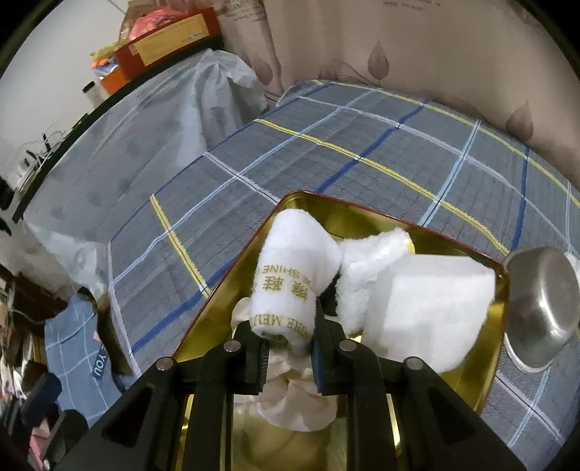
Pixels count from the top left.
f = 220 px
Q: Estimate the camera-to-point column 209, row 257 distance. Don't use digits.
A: Two hundred eight millimetres.
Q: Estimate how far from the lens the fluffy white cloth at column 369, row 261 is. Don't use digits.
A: One hundred fifteen millimetres.
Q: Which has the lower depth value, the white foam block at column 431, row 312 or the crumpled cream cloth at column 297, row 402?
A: The white foam block.
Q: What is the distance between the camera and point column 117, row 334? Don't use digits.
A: One hundred eighty millimetres.
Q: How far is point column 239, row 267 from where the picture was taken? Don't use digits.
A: One hundred forty-two millimetres.
